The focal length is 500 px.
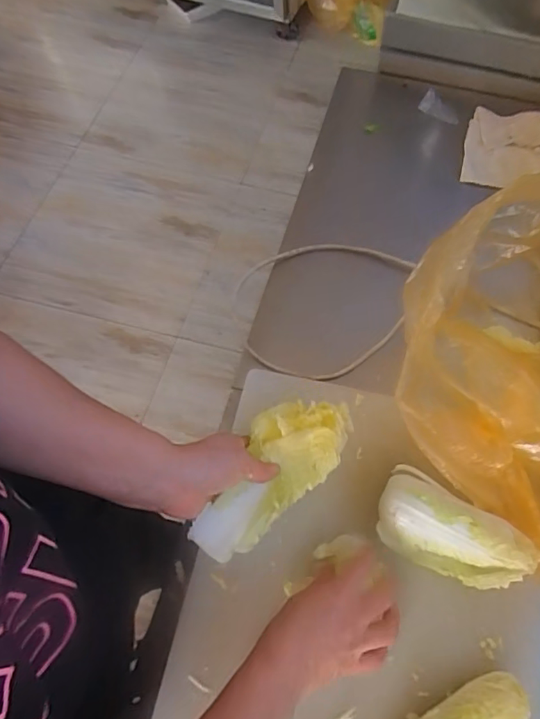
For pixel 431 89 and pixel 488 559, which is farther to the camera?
pixel 431 89

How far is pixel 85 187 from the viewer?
5.473 feet

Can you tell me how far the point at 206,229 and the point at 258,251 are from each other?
0.597ft

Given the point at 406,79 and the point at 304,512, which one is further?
the point at 406,79

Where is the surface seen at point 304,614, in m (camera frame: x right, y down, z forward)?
(0.031, 0.209, 0.431)

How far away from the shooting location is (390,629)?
452 millimetres

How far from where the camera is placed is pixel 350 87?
82.0 centimetres

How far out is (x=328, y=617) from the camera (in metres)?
0.43

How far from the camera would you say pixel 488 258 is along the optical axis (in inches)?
19.25

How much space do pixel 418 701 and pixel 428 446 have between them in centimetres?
23.1

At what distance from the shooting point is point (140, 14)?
6.090 ft

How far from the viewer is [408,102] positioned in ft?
2.63

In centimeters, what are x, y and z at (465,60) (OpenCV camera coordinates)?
(30.2, -46.4, 71.7)

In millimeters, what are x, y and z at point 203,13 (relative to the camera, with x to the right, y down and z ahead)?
(-245, -1315, 1857)

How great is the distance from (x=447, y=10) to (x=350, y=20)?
1.42m

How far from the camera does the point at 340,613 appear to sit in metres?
0.43

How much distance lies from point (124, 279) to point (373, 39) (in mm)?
1342

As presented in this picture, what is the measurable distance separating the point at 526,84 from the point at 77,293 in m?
1.27

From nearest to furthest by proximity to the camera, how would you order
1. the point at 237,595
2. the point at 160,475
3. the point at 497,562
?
the point at 160,475
the point at 497,562
the point at 237,595

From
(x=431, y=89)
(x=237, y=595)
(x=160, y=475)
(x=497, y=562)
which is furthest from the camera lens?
(x=431, y=89)

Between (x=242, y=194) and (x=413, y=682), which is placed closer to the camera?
(x=413, y=682)

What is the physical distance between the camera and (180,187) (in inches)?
64.96

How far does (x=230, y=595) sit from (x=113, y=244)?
50.71 inches
